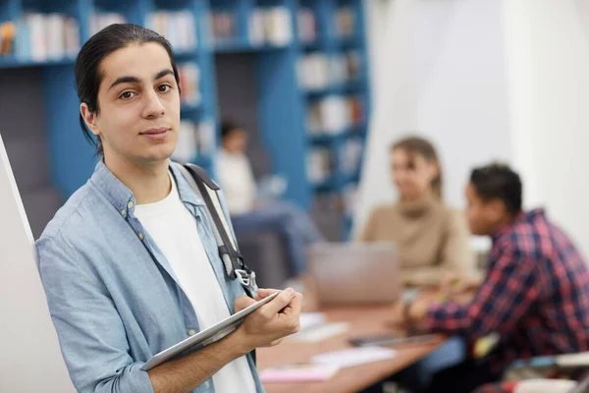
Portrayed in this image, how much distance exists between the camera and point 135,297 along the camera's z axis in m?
1.62

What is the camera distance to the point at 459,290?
12.1 feet

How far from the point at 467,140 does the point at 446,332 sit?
2.77 m

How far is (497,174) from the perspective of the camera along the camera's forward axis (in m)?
3.35

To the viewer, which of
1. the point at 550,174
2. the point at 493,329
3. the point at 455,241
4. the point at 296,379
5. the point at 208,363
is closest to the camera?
the point at 208,363

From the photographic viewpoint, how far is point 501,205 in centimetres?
333

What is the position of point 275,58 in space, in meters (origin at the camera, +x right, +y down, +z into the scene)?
(-0.20, -1.43, 8.84)

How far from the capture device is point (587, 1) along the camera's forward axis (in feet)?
17.4

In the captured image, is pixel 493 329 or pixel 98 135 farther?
pixel 493 329

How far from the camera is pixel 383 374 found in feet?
8.83

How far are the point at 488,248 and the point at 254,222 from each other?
8.54ft

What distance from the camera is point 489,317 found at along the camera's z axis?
310 cm

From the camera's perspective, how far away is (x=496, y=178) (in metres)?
3.34

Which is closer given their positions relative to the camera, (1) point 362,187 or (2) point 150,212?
(2) point 150,212

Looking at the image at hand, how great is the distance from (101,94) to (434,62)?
4457 mm

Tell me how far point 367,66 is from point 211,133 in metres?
2.94

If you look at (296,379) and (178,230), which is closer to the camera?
(178,230)

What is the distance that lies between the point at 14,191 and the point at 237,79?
7.28 meters

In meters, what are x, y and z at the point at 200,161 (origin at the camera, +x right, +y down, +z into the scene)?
(-0.82, -0.30, 7.47)

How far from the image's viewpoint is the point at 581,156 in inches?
217

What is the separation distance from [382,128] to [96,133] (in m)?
4.30

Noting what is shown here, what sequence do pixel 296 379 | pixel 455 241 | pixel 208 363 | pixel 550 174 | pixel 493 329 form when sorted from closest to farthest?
pixel 208 363 < pixel 296 379 < pixel 493 329 < pixel 455 241 < pixel 550 174

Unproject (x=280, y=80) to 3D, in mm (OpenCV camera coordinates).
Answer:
(-148, -1206, 8852)
